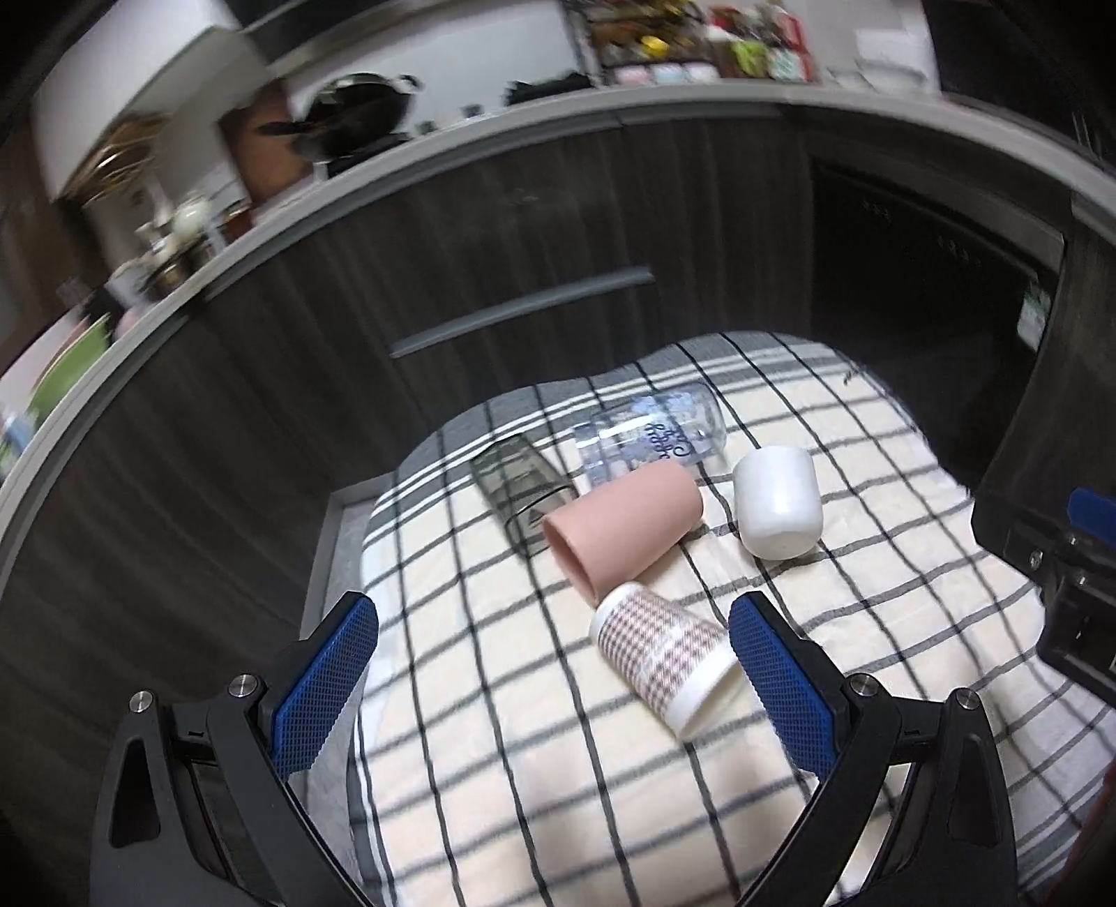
Sliding the matte dusty-pink cup seen at (x=606, y=536) straight sideways in the image until it meets the white cup seen at (x=776, y=492), which direction would it travel: left or right?
=> right
Should I tell a person facing the camera to turn to their left from the white cup seen at (x=776, y=492) to find the matte dusty-pink cup seen at (x=606, y=536)?
=> no
